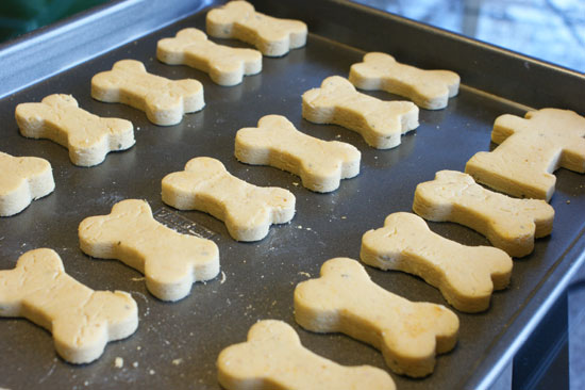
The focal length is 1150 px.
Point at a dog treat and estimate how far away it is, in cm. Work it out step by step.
Location: (375, 318)
Edge pixels: (299, 283), (450, 350)
Size in the image = sqrt((450 - 299)^2 + (350 - 283)^2) = 165 px
True size: about 7.6 cm
Distance = focal length * true size / size in the image = 1150 * 7.6 / 165 = 53.0 cm
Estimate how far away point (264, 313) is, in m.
0.544
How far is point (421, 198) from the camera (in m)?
0.606
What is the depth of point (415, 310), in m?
0.530
